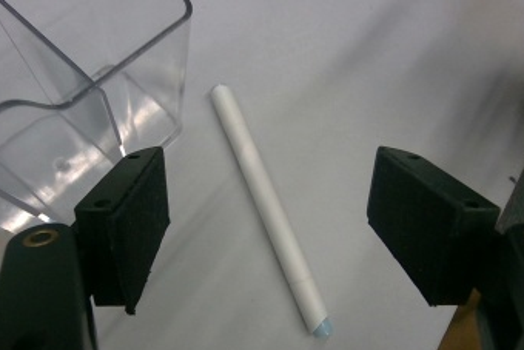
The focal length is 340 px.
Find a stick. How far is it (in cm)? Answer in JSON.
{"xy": [268, 204], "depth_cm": 18.0}
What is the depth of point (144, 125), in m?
0.148
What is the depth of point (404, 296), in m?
0.190
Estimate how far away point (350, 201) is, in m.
0.202
